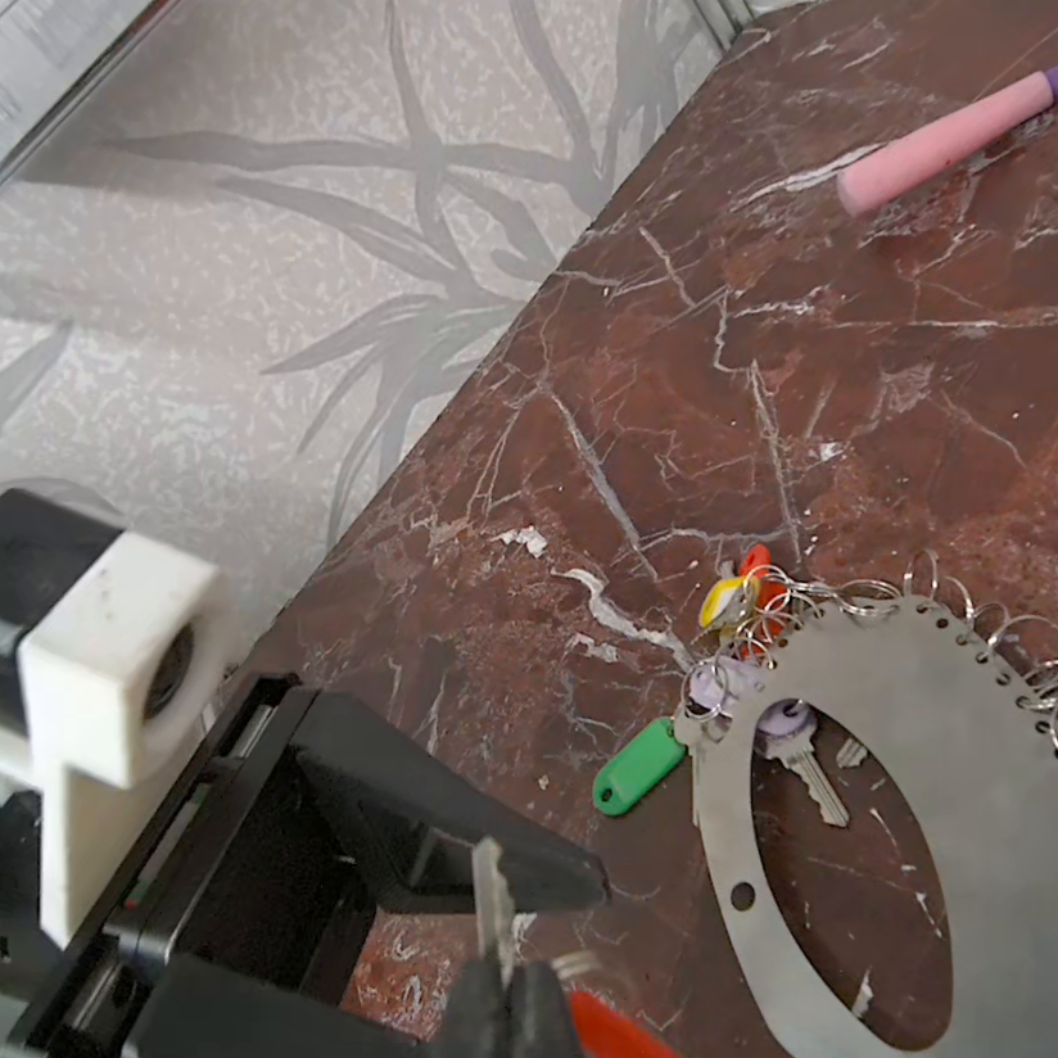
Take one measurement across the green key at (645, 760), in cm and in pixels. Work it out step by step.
Actual size ≈ 4.3 cm
Edges: (598, 806), (673, 734)
Size in pixels = √((673 − 598)² + (806 − 734)²) = 104 px
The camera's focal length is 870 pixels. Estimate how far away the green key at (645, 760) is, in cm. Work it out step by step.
Distance = focal length × actual size ÷ size in pixels = 870 × 4.3 ÷ 104 = 36.0 cm
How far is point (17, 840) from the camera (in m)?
0.224
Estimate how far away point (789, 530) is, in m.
0.393
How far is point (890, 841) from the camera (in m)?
0.287
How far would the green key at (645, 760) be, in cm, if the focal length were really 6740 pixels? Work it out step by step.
Distance = focal length × actual size ÷ size in pixels = 6740 × 4.3 ÷ 104 = 278.7 cm
